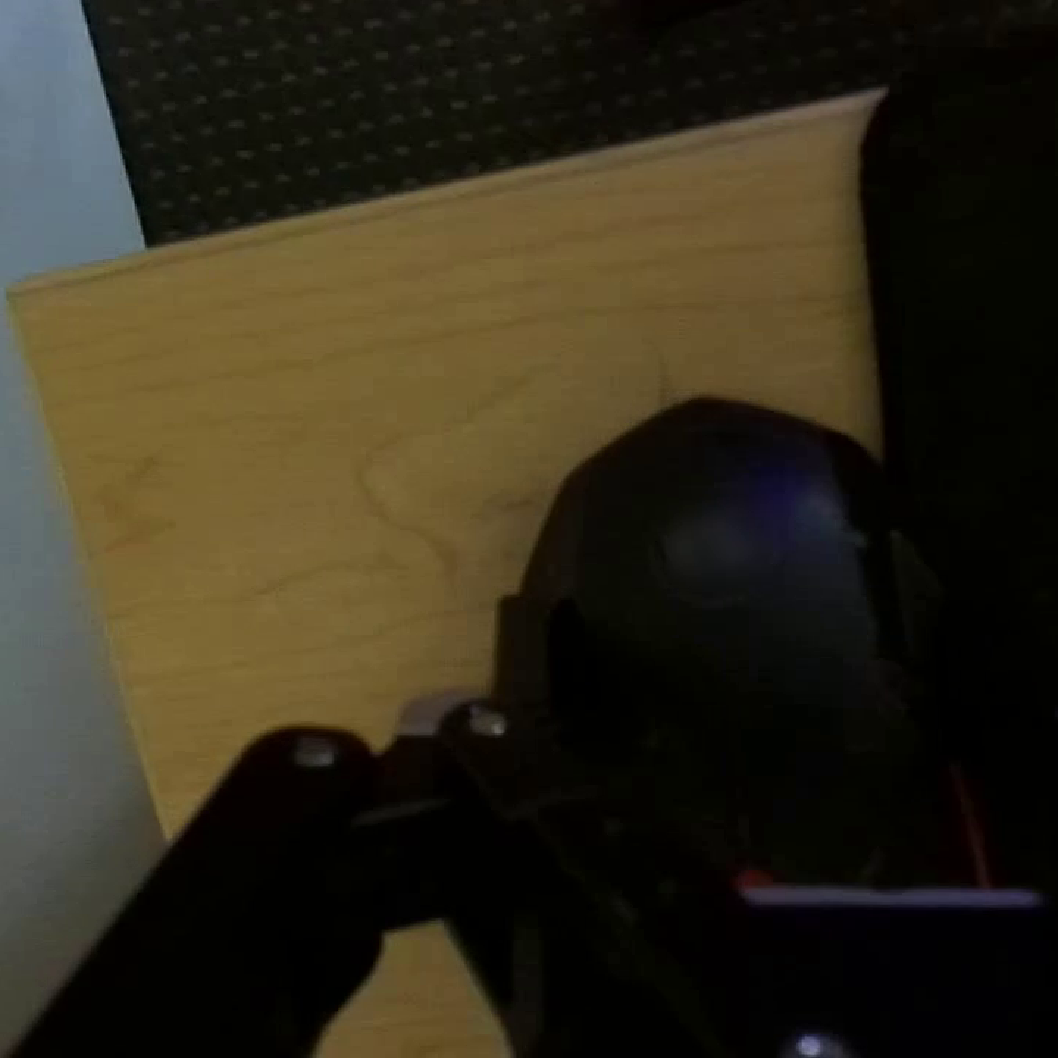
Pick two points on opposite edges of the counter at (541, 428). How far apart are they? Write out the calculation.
Real size ≈ 13.7 cm
Edges: (88, 560), (869, 334)
Size in the image = sqrt((869 - 88)^2 + (560 - 334)^2) = 813 px
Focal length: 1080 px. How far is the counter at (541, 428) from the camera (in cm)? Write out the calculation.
Depth = focal length * real size / size in the image = 1080 * 13.7 / 813 = 18.2 cm
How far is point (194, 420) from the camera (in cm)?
18.0
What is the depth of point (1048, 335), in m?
0.158
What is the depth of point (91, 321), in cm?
17.7
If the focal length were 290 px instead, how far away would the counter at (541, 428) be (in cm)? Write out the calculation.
Depth = focal length * real size / size in the image = 290 * 13.7 / 813 = 4.9 cm
